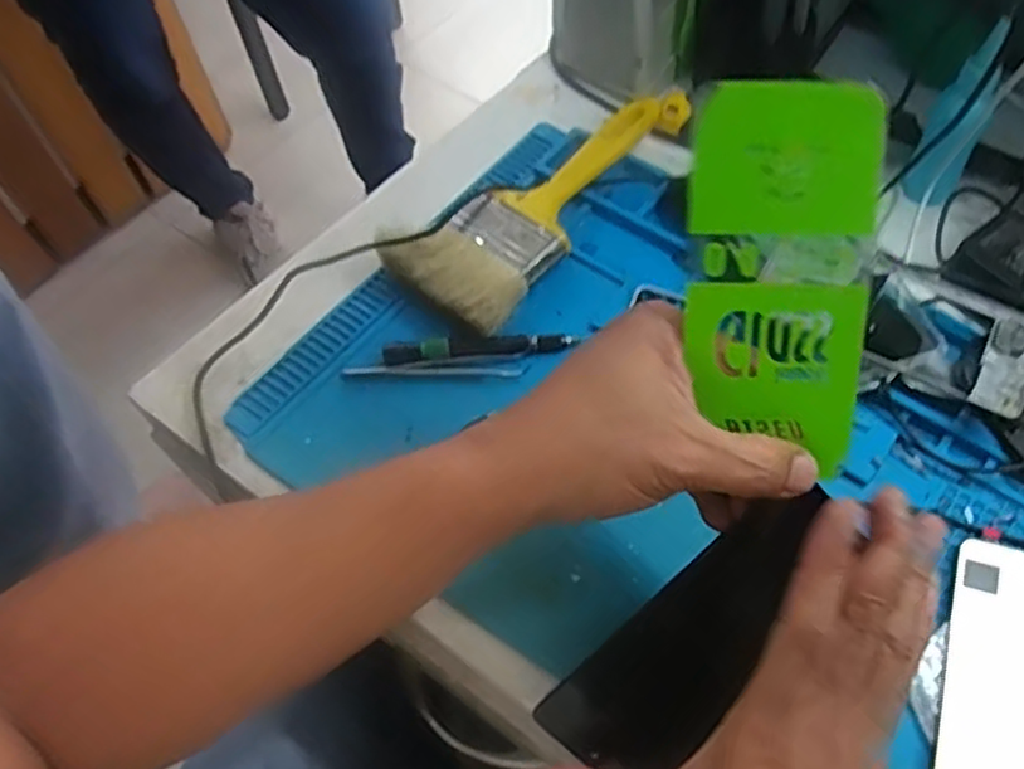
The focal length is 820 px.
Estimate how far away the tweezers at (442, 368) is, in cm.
48.3
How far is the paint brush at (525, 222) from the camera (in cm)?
53.1
